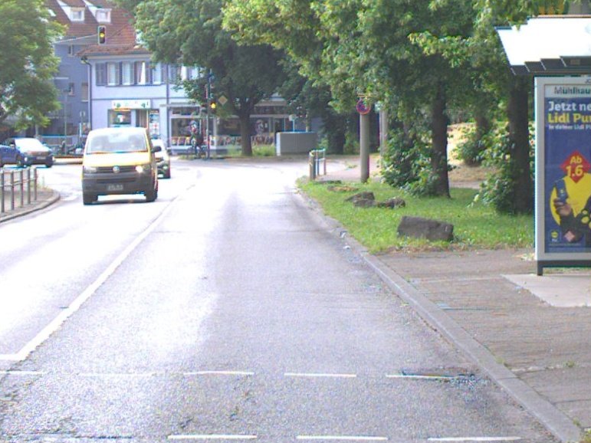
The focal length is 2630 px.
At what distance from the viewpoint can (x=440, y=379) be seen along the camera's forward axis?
18437 millimetres

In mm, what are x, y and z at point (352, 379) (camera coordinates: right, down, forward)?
(395, 1089, 18269)

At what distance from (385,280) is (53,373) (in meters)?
13.8

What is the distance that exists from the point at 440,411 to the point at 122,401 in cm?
208

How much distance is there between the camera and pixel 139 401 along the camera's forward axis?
16617 millimetres

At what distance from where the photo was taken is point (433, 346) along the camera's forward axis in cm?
2187

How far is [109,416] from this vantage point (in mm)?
15660

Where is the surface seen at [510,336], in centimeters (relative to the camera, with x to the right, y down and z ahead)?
(180, 95, 2198)

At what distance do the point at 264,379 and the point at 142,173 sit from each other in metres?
50.6

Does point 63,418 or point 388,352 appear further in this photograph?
point 388,352

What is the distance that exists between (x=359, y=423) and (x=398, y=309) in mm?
11436

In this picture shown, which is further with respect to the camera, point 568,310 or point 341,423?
point 568,310

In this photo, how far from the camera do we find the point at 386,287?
3052cm

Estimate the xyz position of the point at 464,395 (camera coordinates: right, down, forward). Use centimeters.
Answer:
(112, 114, 1732)

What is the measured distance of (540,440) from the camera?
1447 cm

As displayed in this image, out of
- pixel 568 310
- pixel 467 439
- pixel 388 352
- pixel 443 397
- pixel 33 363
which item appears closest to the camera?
pixel 467 439

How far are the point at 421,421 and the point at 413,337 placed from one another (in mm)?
7403

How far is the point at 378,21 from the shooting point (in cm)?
4211

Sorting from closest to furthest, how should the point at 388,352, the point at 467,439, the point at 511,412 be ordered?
the point at 467,439 < the point at 511,412 < the point at 388,352

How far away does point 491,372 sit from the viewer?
19216 millimetres

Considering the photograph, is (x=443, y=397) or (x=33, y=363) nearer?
(x=443, y=397)

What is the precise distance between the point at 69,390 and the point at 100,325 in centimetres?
656

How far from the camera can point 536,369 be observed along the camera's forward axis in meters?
18.6
